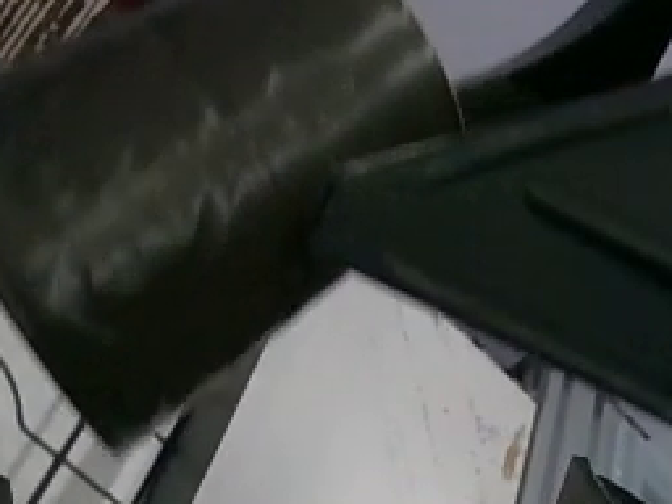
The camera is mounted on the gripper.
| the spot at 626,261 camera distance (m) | 0.17 |
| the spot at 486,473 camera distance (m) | 0.55 |
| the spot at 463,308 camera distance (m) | 0.17 |
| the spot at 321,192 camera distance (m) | 0.16 |
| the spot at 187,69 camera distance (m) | 0.16 |
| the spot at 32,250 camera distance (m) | 0.15 |
